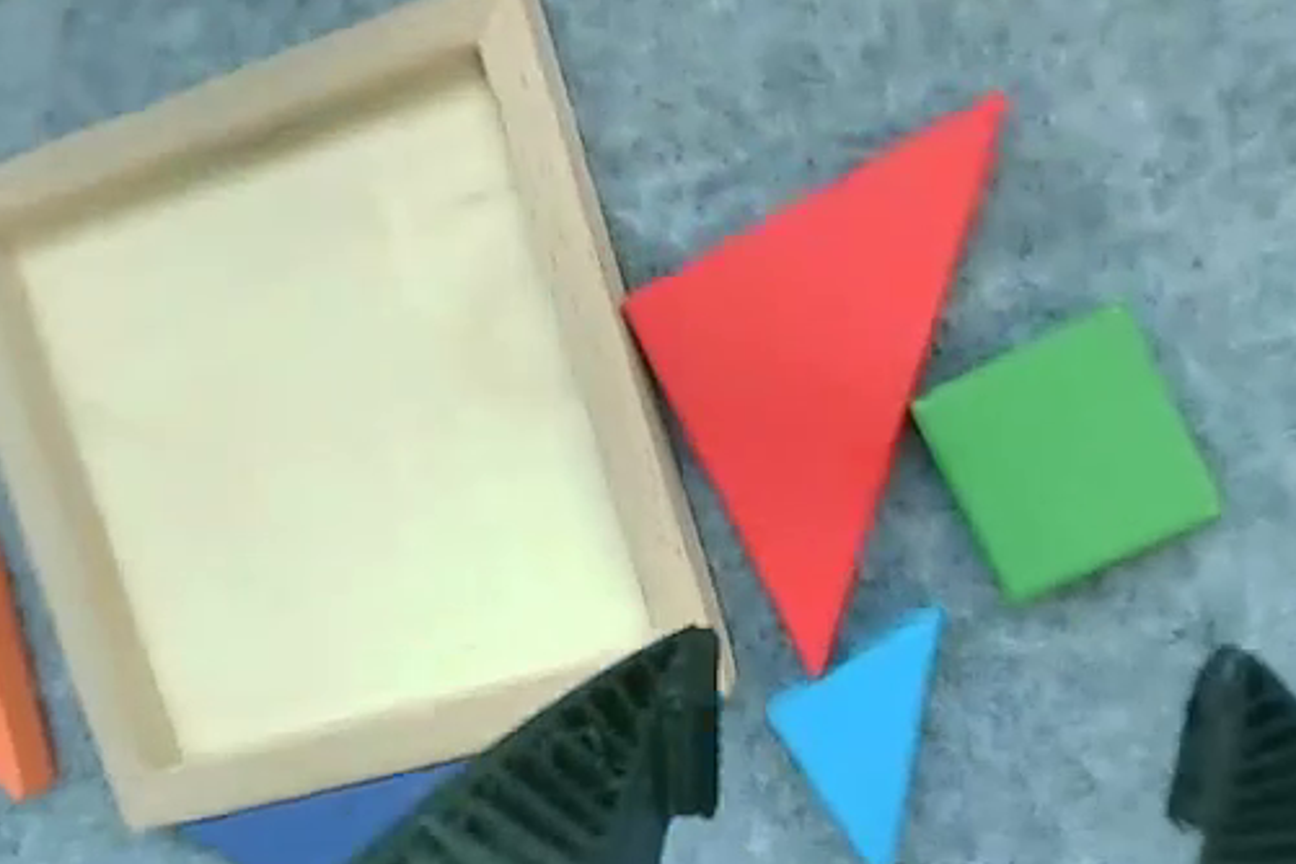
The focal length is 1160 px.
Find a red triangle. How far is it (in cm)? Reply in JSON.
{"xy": [818, 366], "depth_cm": 18.2}
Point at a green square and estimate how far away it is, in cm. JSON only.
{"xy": [1067, 453], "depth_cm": 17.6}
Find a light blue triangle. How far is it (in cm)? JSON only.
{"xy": [867, 728], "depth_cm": 18.8}
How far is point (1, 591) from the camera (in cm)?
22.4
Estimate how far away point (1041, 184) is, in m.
0.181
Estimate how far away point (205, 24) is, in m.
0.207
